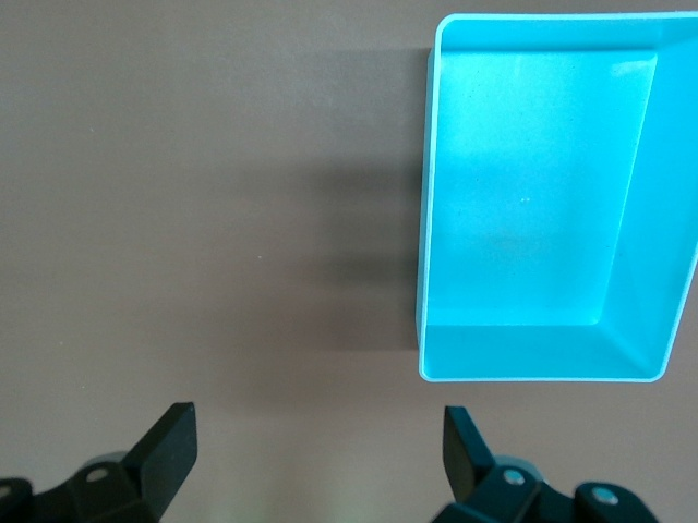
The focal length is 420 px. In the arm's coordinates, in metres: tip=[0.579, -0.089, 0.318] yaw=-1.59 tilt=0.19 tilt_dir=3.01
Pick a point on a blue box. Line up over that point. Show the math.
Blue box: pixel (558, 242)
Where the gripper would land: (344, 229)
Offset right in the image ≈ 0.240 m
Offset up in the image ≈ -0.016 m
Image right, in the arm's axes = (cos(yaw), sin(yaw)) = (cos(-1.59), sin(-1.59)) = (-0.019, -1.000)
Image up, in the arm's axes = (-sin(yaw), cos(yaw)) = (1.000, -0.019)
Move = offset right × image right + offset up × image up = 0.240 × (-0.019, -1.000) + (-0.016) × (1.000, -0.019) = (-0.021, -0.240) m
Target = tip + move = (0.579, -0.089) + (-0.021, -0.240) = (0.558, -0.329) m
Distance to move = √((-0.021)² + (-0.240)²) = 0.241 m
Already lined up (within 0.02 m)? 0.241 ≥ 0.02, so no
